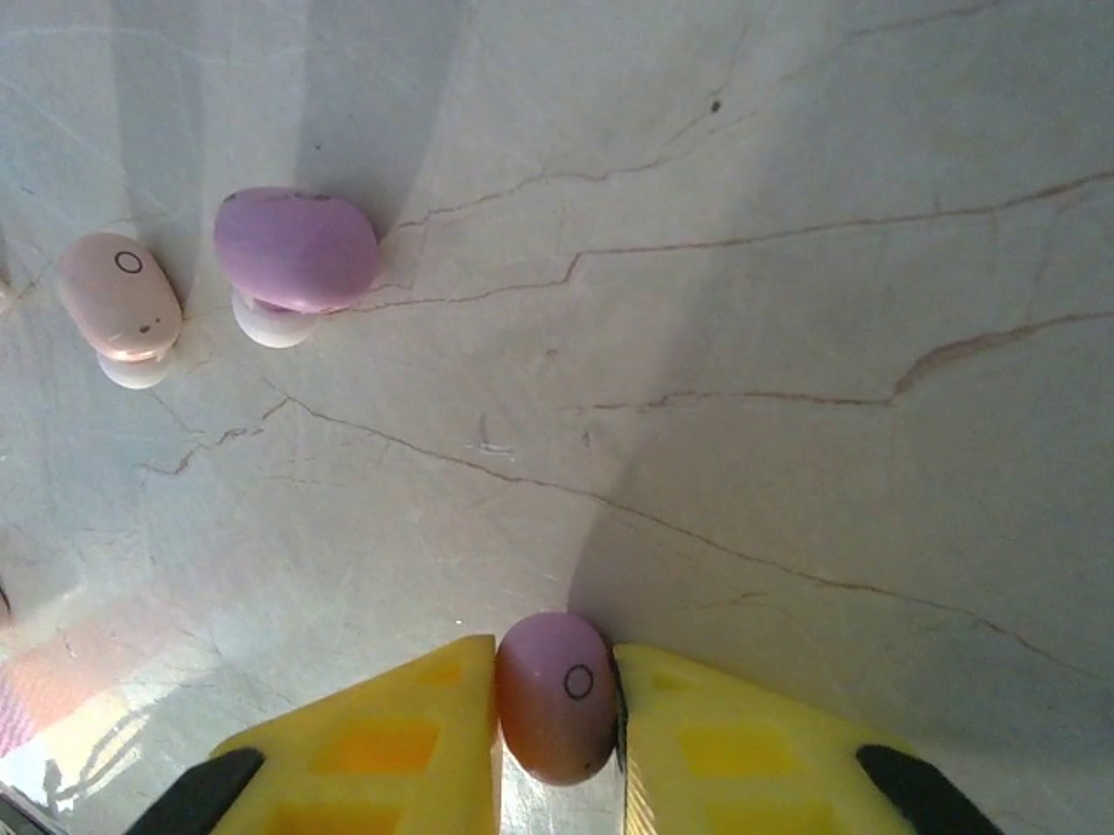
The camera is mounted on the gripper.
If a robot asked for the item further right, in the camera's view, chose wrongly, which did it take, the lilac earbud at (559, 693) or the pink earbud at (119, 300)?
the pink earbud

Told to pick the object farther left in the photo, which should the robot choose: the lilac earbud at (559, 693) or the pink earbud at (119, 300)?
the pink earbud

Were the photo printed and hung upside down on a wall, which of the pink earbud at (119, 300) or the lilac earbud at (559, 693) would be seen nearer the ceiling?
the lilac earbud

